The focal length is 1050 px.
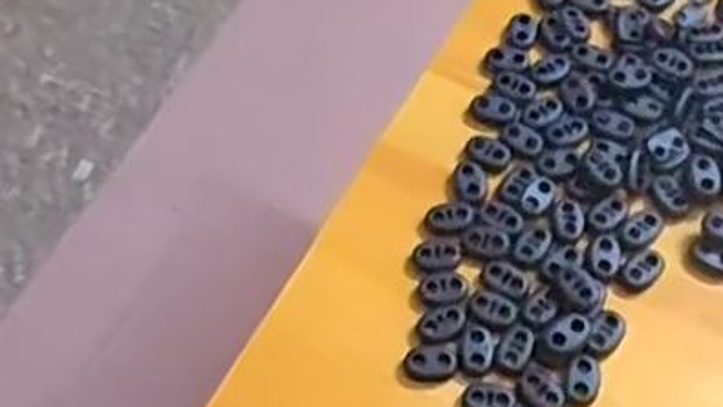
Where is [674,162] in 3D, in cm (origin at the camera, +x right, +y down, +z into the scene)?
(14.2, -1.9, 47.3)

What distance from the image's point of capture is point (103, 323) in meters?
1.045

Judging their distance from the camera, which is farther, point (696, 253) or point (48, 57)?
point (48, 57)

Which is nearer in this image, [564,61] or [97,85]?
[564,61]

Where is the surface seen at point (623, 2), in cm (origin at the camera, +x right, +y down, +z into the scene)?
(13.2, -10.1, 52.4)

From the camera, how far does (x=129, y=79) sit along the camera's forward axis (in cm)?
116.3

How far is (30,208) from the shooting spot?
106.1 centimetres

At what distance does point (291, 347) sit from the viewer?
1.439 ft

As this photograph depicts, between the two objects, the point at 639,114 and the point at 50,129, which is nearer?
the point at 639,114

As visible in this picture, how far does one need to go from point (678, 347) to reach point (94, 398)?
73.2 centimetres

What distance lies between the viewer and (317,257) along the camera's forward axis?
0.458 m

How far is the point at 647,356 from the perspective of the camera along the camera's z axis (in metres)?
0.433

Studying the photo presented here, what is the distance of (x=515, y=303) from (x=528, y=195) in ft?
0.176

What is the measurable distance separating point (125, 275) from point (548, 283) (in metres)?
0.687

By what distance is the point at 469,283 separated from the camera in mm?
452

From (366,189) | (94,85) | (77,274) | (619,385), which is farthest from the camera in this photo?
(94,85)

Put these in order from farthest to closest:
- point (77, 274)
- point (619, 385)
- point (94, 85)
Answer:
point (94, 85), point (77, 274), point (619, 385)

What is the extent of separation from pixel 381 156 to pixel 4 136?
0.727 metres

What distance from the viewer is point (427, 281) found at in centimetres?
45.2

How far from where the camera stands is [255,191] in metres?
1.121

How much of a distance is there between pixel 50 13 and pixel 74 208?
26.8cm

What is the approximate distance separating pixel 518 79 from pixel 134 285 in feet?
2.140

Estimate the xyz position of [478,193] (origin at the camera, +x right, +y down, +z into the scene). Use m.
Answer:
(0.053, -0.005, 0.473)
